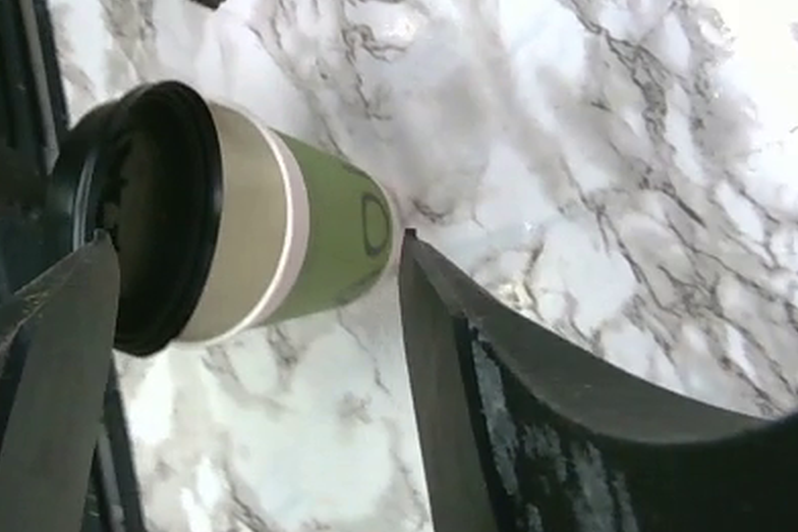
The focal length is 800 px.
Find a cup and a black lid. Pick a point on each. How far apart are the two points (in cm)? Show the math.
Cup: pixel (245, 227), depth ≈ 25.3 cm
Black lid: pixel (141, 170), depth ≈ 24.9 cm
Difference in the image plane ≈ 3.7 cm
Depth difference = 25.3 - 24.9 = 0.4 cm
Total distance = √(difference in the image plane² + depth difference²) = √(3.7² + 0.4²) = 3.7 cm
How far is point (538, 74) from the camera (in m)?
0.331
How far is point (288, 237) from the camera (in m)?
0.261
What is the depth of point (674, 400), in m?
0.080
